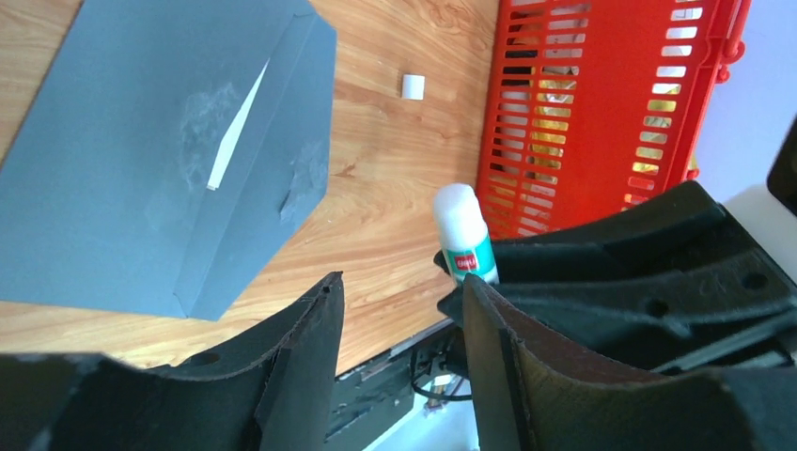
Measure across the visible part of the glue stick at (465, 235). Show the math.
Real span ≈ 1.8 cm
Opposite edges: (441, 241), (487, 230)
Apparent span = √((487 − 441)² + (241 − 230)²) = 47 px
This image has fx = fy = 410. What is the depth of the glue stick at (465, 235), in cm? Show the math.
Distance = focal length × real span / apparent span = 410 × 1.8 / 47 = 15.7 cm
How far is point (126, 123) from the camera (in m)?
0.200
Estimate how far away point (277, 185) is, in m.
0.284
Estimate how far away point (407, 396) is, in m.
0.536
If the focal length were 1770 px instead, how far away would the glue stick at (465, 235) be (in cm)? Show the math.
Distance = focal length × real span / apparent span = 1770 × 1.8 / 47 = 67.8 cm
